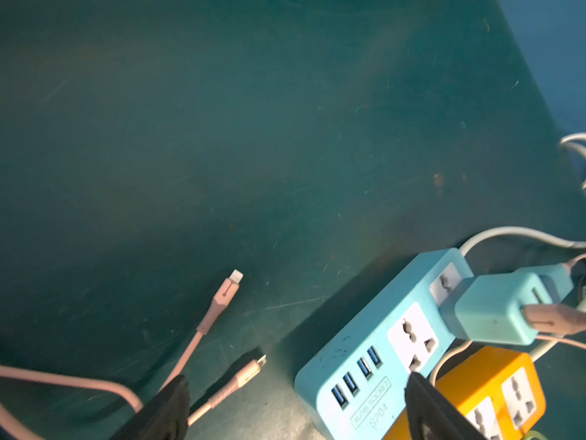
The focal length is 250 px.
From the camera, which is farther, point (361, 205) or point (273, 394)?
point (361, 205)

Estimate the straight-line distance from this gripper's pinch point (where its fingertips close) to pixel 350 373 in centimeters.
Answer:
6.1

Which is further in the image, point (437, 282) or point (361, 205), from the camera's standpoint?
point (361, 205)

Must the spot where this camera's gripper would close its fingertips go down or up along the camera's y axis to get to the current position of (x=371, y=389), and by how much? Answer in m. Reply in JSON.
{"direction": "down", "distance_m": 0.036}

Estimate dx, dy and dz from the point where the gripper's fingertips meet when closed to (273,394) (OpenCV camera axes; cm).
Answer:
(-1.4, 4.4, 5.4)

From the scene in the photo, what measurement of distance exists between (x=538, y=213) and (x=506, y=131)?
10.0cm

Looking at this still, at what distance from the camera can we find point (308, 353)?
159 mm

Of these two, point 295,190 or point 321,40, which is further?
point 321,40

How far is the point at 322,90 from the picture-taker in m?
0.21

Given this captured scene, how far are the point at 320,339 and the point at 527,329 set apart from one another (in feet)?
0.41

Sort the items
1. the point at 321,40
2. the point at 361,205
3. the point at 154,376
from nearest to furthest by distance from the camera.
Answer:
1. the point at 154,376
2. the point at 361,205
3. the point at 321,40

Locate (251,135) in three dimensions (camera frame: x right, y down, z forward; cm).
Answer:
(-3.0, -5.6, 18.0)

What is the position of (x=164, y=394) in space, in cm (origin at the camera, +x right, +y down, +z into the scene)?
(-4.2, 5.4, 7.8)

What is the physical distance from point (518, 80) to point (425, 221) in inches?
11.08

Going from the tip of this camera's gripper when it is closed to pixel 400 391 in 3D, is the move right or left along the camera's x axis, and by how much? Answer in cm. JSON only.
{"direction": "right", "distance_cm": 6.5}

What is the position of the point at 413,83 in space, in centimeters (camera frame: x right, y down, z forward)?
(12.3, -12.9, 25.9)

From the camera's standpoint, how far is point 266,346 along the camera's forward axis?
5.92 inches

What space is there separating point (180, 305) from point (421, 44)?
13.09 inches

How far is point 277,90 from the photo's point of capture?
198 millimetres

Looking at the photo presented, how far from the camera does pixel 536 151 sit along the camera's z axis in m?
0.32

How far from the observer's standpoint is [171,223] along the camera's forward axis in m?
0.15

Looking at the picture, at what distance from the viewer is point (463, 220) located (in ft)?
0.79

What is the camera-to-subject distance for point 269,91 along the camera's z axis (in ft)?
0.64

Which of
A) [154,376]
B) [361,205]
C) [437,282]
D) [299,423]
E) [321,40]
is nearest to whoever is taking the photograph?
[154,376]

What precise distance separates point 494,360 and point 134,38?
1.156 feet

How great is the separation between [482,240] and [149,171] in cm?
29.9

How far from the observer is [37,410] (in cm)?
10.9
